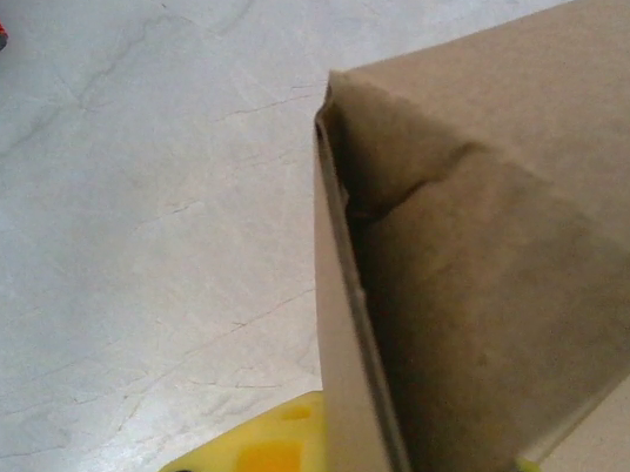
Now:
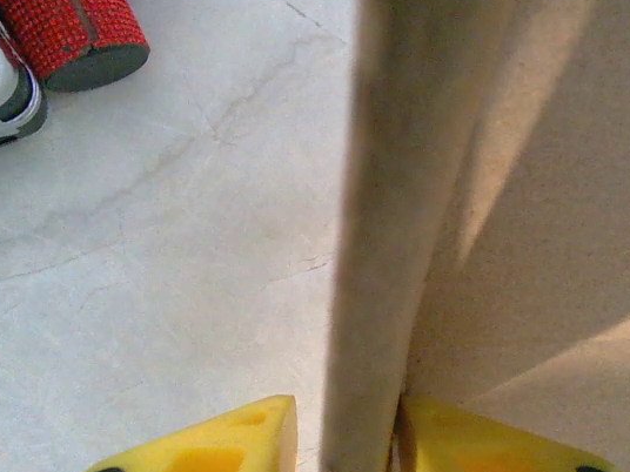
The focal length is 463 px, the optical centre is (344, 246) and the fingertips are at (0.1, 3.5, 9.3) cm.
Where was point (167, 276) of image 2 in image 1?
[49, 222]
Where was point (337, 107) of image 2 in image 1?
[188, 77]
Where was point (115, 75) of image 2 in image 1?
out of view
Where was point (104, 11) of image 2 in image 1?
out of view
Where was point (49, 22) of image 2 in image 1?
out of view
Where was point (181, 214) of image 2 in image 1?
[56, 171]
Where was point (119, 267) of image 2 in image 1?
[6, 217]
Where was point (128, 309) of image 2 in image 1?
[18, 251]
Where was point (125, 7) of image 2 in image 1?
out of view
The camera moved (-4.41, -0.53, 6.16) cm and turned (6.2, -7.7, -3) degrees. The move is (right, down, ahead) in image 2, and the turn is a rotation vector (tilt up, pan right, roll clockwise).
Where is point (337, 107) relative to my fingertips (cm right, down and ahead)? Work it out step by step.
Match in image 1: (188, 77)
Lens distortion: small
Without the rotation = (188, 77) rotated by (-6.2, 7.7, 3) degrees = (266, 131)
Parallax in x = 266 - 337 = -71 px
Pixels from centre = 266 - 344 = -78 px
Depth = (focal length × move right - pixels from centre × move ahead) / parallax = (463 × (-4.41) - (-78) × 6.16) / (-71) = (-2041.83 - (-480.48)) / (-71) = -1561.35 / (-71) = 22.0 cm
Right of the camera = (x - centre x) × depth / focal length = (337 - 344) × 22.0 / 463 = -0.3 cm
Down from the camera = (y - centre y) × depth / focal length = (107 - 246) × 22.0 / 463 = -6.6 cm
Offset = (right, down, depth) - fingertips = (-0.3, -6.6, 22.0) - (0.1, 3.5, 9.3) = (-0.4, -10.1, 12.7) cm
Would closing now pinch that exact spot? no
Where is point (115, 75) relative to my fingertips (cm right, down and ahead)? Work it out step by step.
Match in image 1: out of view, so can't triangulate
Depth ≈ 17.2 cm
Right of the camera = (x - centre x) × depth / focal length = (115 - 344) × 17.2 / 463 = -8.5 cm
Down from the camera = (y - centre y) × depth / focal length = (75 - 246) × 17.2 / 463 = -6.4 cm
Offset = (right, down, depth) - fingertips = (-8.5, -6.4, 17.2) - (0.1, 3.5, 9.3) = (-8.6, -9.9, 7.9) cm
Would closing now pinch that exact spot? no
